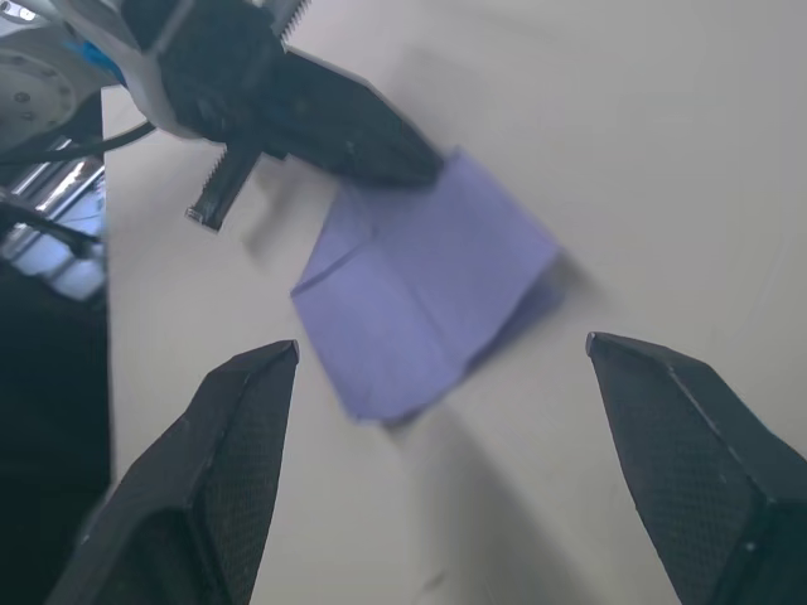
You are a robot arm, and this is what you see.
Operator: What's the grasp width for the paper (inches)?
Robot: 3.3 inches
